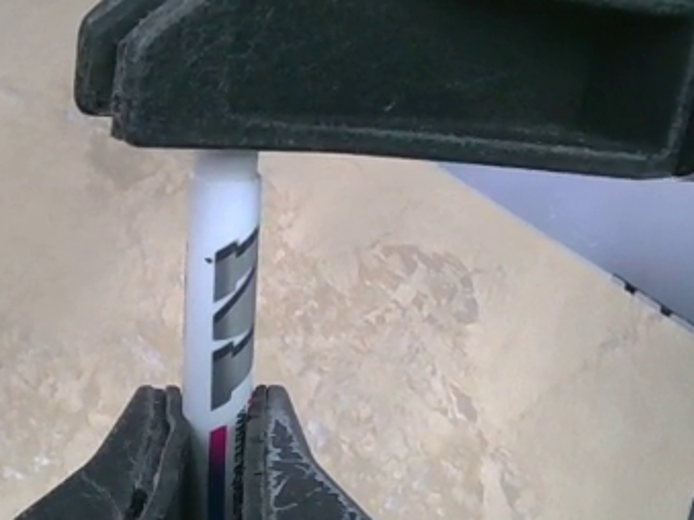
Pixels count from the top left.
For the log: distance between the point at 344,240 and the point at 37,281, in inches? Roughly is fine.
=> 8 inches.
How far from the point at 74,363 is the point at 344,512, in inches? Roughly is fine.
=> 15 inches.
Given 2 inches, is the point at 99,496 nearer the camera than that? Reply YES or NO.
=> NO.
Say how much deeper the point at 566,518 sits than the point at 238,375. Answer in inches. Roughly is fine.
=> 15 inches.
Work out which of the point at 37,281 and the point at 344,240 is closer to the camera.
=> The point at 37,281.
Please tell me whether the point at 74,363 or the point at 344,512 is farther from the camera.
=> The point at 74,363.
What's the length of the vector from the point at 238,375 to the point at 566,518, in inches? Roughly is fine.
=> 17 inches.
